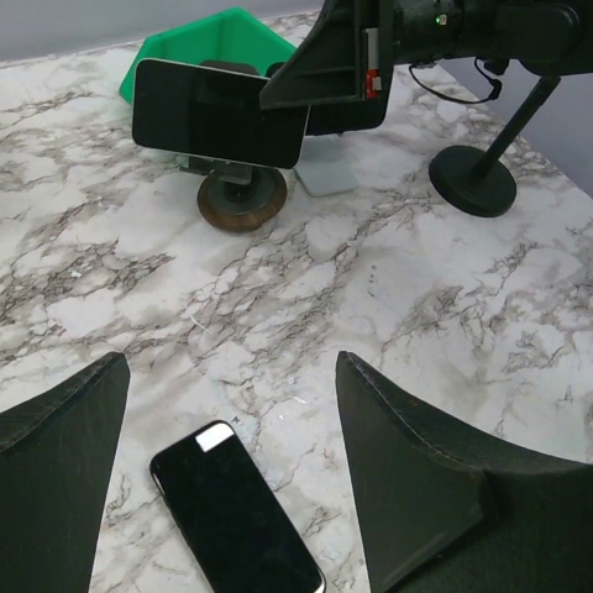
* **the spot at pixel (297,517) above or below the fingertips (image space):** below
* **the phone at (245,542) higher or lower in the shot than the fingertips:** lower
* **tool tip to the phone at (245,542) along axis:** 0.3 inches
